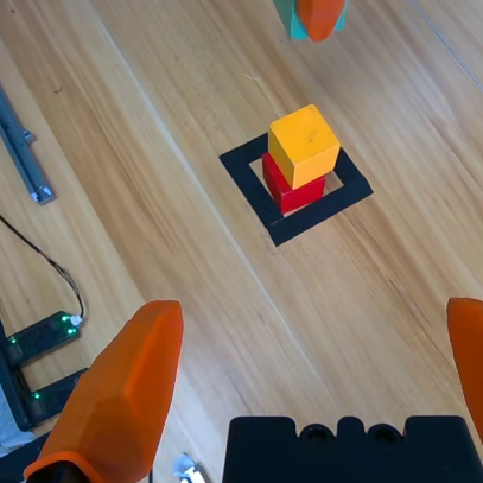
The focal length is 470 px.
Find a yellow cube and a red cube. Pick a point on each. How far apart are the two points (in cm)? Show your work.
Yellow cube: pixel (304, 146), depth: about 34.1 cm
Red cube: pixel (288, 199), depth: about 39.2 cm
Offset across the image: about 3.2 cm
Depth offset = 39.2 - 34.1 = 5.1 cm
Distance = sqrt(offset across the image^2 + depth offset^2) = sqrt(3.2^2 + 5.1^2) = 6.0 cm
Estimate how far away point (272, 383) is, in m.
0.377
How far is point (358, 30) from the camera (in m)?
0.464
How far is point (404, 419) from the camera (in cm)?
37.3
